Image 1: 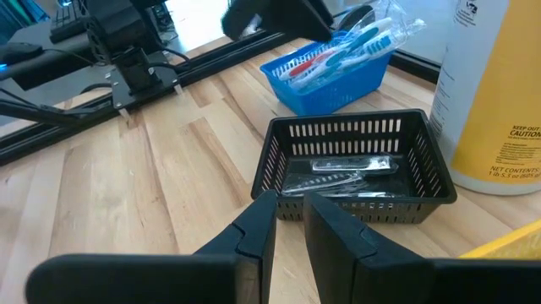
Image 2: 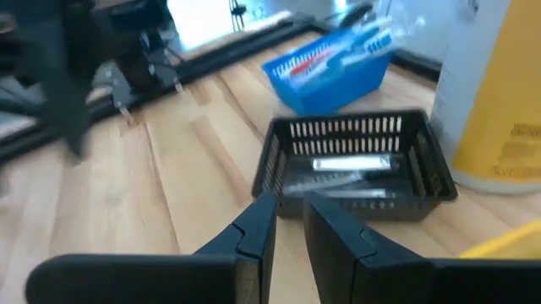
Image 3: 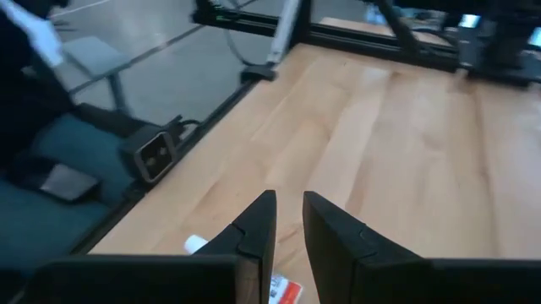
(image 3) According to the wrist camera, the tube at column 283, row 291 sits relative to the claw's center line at 11.7 centimetres down.
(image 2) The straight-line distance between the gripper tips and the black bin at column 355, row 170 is 19.1 centimetres.
